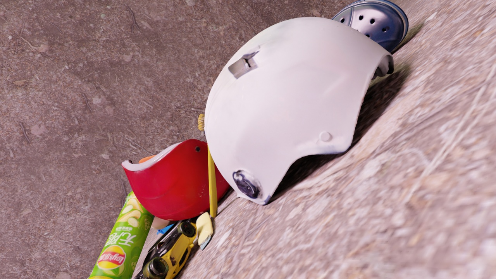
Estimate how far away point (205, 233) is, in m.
0.521
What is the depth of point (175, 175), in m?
0.636
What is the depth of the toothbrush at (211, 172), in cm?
52.7
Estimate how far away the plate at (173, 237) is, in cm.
73.6
